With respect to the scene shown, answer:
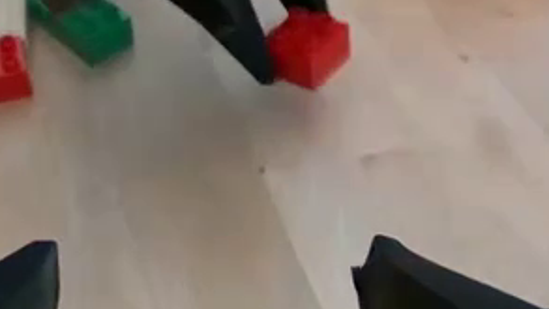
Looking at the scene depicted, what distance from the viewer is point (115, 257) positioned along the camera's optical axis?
0.843 feet

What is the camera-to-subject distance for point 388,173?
0.986 ft

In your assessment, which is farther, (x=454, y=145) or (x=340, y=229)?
(x=454, y=145)

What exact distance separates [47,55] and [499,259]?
0.832 feet

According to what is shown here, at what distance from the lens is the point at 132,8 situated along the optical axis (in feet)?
1.213

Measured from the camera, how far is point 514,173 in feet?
1.007

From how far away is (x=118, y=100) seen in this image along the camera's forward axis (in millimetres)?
318

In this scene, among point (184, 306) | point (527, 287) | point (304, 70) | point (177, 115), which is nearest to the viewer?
point (184, 306)

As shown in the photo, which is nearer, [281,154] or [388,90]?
[281,154]

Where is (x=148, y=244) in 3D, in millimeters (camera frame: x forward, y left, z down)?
(263, 56, 40)

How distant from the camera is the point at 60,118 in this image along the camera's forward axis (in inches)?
12.04

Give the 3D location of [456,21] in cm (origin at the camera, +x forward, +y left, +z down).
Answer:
(37.9, -10.3, -7.7)

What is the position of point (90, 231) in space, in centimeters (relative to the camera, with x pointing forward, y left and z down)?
(26.4, 8.3, 3.5)

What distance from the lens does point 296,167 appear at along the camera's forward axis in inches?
11.75

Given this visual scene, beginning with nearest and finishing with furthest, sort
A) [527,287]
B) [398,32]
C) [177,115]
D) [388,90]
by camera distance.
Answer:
[527,287]
[177,115]
[388,90]
[398,32]

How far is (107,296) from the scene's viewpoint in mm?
245

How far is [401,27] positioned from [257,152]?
0.425 feet

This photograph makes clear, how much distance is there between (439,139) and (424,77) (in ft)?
0.143

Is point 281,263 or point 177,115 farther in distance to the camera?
point 177,115

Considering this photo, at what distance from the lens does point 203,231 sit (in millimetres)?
270

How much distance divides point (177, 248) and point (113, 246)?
0.093 feet

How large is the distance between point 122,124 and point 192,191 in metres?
0.057

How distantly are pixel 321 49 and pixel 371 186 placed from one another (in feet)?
0.221
